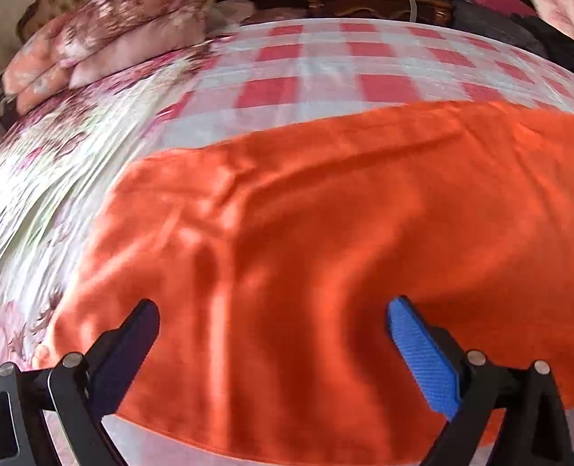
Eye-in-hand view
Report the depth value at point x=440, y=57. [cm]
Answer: Point x=440, y=57 has a depth from the camera of 24.6 centimeters.
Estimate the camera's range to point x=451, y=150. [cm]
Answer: Point x=451, y=150 is at a depth of 14.8 centimeters.
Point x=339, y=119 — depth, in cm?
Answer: The depth of point x=339, y=119 is 17.4 centimeters.
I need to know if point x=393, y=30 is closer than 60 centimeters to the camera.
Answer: Yes.
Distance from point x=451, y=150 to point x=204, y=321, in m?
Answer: Going straight from point x=204, y=321 to point x=451, y=150 covers 0.172 meters.
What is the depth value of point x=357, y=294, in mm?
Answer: Point x=357, y=294 sits 114 millimeters from the camera.
